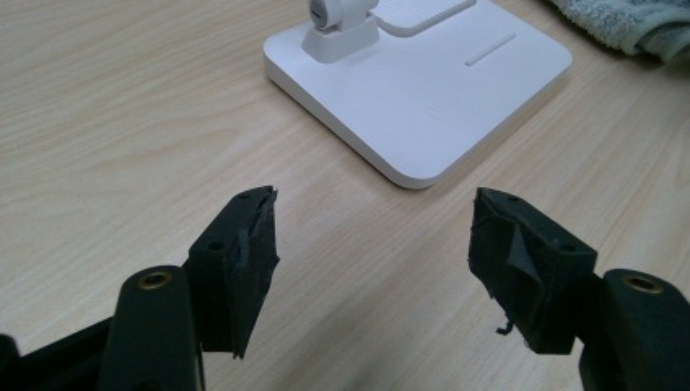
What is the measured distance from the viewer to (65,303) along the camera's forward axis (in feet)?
0.405

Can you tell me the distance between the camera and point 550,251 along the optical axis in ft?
0.229

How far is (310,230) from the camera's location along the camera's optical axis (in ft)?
0.490

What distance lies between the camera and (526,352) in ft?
0.423

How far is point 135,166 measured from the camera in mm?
159

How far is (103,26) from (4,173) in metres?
0.115

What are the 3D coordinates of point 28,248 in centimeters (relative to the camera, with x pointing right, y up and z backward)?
(-12.1, -2.0, -13.4)

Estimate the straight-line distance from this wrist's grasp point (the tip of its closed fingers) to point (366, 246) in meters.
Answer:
0.037

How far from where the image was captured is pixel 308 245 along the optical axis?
145 millimetres

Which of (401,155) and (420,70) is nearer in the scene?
(401,155)

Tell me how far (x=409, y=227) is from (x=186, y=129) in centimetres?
11.8

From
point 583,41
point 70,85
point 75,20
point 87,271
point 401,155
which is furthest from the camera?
point 583,41

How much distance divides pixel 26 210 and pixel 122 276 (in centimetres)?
5.3

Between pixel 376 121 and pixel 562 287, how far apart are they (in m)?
0.119

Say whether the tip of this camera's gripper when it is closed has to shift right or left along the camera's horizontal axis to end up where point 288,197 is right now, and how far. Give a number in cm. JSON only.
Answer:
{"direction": "left", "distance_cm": 3.5}

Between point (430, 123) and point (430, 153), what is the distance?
0.066ft

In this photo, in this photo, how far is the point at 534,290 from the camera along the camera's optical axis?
7.3cm

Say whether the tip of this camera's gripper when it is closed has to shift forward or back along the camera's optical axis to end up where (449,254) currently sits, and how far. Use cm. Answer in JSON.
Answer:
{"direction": "forward", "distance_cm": 3.6}

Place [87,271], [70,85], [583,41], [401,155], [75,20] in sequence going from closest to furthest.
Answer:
1. [87,271]
2. [401,155]
3. [70,85]
4. [75,20]
5. [583,41]

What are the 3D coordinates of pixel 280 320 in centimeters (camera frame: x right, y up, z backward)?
(-2.3, -4.5, -12.7)

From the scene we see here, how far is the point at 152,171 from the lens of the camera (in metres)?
0.159

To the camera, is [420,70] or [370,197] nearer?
[370,197]

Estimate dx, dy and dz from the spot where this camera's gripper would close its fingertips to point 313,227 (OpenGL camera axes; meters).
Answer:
(-0.023, -0.006, -0.037)

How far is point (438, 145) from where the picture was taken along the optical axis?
6.61 inches

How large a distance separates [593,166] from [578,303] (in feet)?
0.494

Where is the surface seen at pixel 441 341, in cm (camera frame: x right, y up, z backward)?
(3.5, -5.3, -12.9)

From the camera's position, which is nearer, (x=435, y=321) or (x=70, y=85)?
(x=435, y=321)
